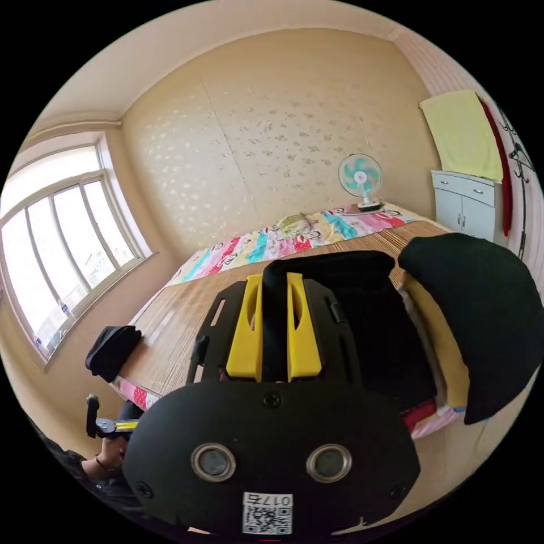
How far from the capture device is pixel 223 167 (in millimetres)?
1290

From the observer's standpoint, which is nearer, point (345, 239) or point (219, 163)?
point (345, 239)

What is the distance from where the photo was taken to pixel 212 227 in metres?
1.65

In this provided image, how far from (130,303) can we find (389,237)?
7.029 ft

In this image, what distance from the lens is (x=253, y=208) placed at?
1.49m

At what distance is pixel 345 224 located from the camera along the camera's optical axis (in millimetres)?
997

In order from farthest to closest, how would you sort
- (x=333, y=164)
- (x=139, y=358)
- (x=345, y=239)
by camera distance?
(x=333, y=164) → (x=345, y=239) → (x=139, y=358)

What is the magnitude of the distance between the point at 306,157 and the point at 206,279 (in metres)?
1.33

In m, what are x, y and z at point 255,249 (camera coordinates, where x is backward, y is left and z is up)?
(-1.170, 0.126, 0.218)

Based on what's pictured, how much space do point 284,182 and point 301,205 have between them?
0.898 ft

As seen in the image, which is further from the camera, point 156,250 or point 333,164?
point 156,250

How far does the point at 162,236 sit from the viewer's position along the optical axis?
1740 millimetres

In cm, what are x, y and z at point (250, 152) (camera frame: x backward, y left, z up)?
(-119.5, 20.4, 117.4)

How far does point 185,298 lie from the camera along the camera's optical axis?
897 millimetres

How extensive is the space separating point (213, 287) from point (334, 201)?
1.30 metres

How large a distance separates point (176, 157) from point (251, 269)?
62.40 inches

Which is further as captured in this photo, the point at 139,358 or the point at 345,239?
the point at 345,239

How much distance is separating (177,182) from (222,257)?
1.09 meters

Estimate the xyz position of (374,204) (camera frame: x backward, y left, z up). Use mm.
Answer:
(-1052, -829, 604)

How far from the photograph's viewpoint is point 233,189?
4.614 feet

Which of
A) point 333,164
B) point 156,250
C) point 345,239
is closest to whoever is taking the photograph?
point 345,239

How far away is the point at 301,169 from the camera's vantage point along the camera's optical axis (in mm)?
1234

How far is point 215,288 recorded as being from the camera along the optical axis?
0.87 meters
